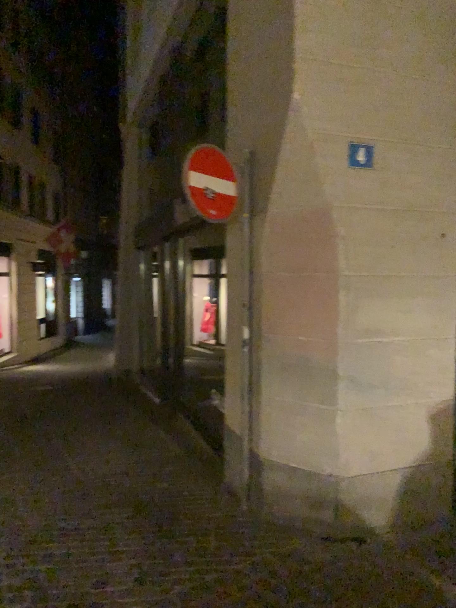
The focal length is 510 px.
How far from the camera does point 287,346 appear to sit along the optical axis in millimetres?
3471

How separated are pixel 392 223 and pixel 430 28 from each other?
4.49 ft

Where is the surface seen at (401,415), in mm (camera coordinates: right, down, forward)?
(1200, 815, 3502)

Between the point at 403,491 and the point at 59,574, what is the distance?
2309 mm

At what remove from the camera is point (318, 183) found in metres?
3.29

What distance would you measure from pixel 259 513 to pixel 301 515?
32 centimetres

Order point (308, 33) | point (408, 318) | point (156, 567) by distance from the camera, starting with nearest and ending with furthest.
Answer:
point (156, 567)
point (308, 33)
point (408, 318)

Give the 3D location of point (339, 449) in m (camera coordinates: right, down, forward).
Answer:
(0.75, 1.01, 3.39)

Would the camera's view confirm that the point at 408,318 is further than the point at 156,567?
Yes

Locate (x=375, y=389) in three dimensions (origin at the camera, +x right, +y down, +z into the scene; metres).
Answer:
(1.00, 0.62, 3.43)

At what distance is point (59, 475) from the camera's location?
463cm

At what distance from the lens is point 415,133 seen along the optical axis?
3.43 m

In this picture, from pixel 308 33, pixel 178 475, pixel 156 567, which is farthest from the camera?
pixel 178 475

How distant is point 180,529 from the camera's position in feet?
11.2

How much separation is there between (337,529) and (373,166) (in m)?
2.41

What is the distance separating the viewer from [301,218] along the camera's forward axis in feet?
11.1

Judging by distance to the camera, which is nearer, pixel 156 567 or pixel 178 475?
pixel 156 567

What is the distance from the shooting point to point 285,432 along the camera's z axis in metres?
3.52

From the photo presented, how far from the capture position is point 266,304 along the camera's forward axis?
11.8ft

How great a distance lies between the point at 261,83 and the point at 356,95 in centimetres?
66

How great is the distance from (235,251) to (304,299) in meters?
0.64

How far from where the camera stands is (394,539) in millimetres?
3305

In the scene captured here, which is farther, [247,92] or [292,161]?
[247,92]
